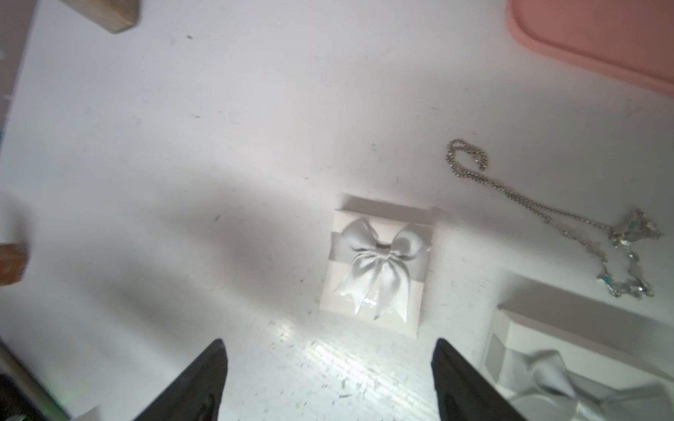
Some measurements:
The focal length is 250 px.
<question>Give the 3D distance separating the tray at (615, 36) and the bowed box at (377, 270).</question>
<answer>~207 mm</answer>
<question>Estimate the distance that separates pixel (137, 78) and pixel (565, 38).</question>
<answer>~412 mm</answer>
<question>depth of pixel (274, 58)</question>
<answer>~240 mm</answer>
